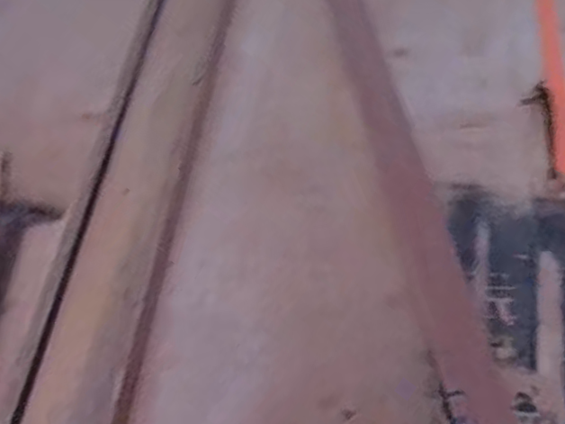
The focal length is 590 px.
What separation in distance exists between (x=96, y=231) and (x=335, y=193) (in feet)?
0.972

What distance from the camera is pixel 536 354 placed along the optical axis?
638 millimetres

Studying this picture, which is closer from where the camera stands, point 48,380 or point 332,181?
point 48,380

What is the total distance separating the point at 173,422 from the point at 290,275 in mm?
199

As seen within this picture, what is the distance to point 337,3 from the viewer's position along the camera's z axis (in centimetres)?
92.8

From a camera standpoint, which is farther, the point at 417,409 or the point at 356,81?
the point at 356,81

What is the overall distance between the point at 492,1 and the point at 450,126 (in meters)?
0.249

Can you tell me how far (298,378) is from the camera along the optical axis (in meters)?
0.663

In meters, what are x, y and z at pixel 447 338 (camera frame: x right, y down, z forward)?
(0.186, 0.141, 0.654)

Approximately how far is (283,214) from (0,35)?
2.570ft

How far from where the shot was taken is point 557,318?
653 millimetres

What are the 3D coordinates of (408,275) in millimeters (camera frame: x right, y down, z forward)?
(151, 76, 696)

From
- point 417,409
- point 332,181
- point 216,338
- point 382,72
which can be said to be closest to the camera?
point 417,409

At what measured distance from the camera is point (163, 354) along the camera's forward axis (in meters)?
0.690

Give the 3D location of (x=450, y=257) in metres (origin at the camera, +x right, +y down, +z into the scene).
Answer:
(0.204, 0.055, 0.702)

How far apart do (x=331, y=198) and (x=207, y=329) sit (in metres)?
0.219

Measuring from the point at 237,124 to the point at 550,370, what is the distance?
49.5 cm

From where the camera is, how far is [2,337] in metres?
0.719

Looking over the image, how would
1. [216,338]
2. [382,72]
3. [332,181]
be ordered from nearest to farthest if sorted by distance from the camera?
[216,338], [332,181], [382,72]

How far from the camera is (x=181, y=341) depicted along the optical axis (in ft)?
2.280

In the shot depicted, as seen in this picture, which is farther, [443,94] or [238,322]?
[443,94]

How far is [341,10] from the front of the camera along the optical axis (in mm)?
920

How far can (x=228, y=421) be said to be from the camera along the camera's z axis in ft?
2.149
